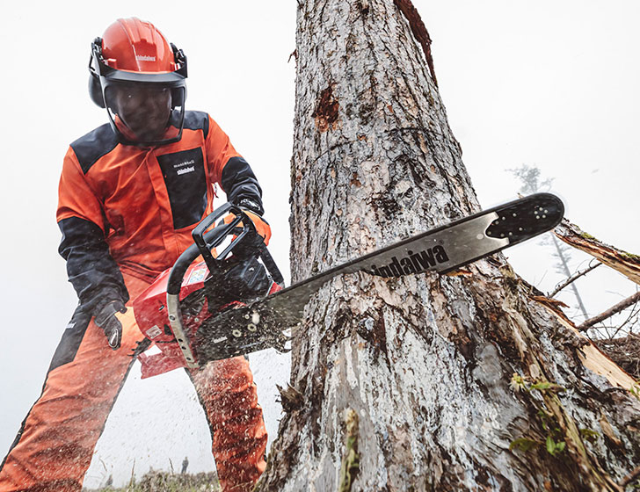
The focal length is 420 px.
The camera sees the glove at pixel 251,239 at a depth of 94.8 centimeters.
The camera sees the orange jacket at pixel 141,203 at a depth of 123.5 centimeters.
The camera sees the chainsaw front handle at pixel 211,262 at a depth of 82.8 centimeters.
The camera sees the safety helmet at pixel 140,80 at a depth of 111.4 centimeters.
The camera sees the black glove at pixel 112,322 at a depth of 100.4 centimeters.
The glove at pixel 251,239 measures 11.6 centimeters across.
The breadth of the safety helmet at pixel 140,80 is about 28.9 centimeters.
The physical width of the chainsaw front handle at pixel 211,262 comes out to 28.5 centimeters.
